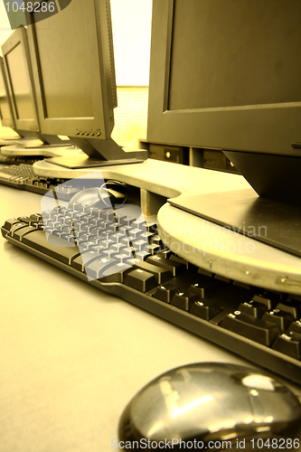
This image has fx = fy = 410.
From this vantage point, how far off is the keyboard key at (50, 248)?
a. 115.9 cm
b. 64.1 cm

b

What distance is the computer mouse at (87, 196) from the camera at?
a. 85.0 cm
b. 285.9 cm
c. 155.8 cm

a

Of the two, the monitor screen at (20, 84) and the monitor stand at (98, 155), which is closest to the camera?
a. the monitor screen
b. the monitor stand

b

